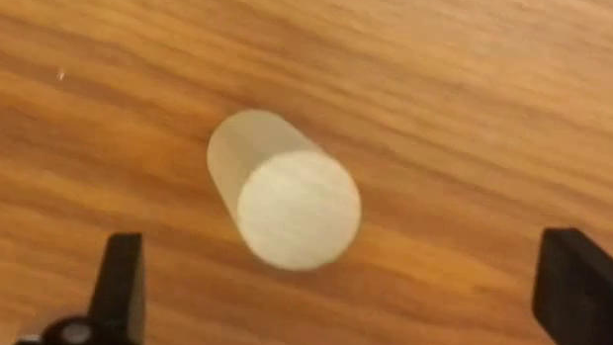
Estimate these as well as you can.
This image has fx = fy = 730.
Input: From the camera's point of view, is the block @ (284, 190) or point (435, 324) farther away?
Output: Point (435, 324)
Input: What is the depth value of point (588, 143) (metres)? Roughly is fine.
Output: 0.26 metres
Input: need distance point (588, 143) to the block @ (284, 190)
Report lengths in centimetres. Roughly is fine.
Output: 13 centimetres
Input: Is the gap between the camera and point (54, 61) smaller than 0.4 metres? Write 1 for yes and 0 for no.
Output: 1
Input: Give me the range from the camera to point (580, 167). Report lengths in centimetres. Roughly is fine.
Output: 26 centimetres
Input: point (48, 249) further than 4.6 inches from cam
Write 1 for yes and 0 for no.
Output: 1
